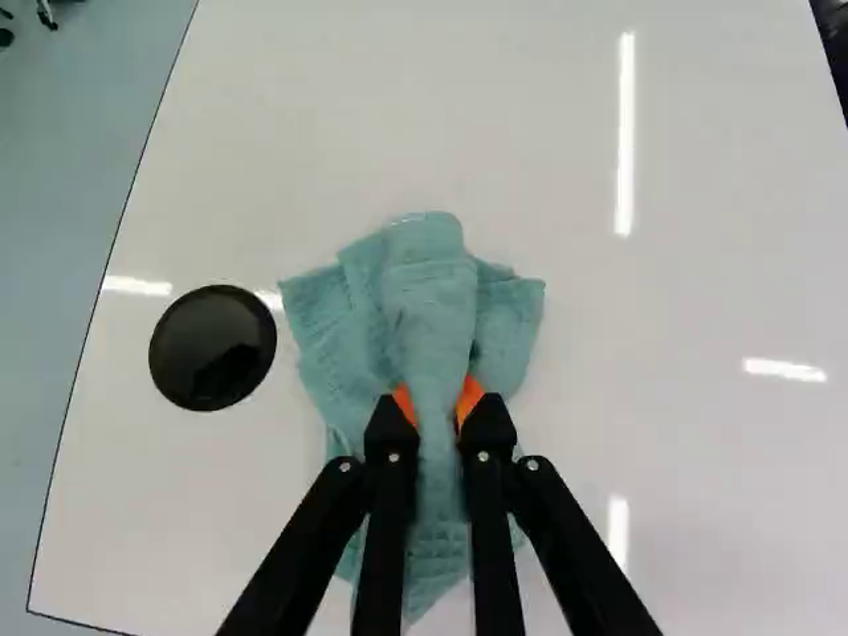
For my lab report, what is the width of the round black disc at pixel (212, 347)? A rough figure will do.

About 9cm.

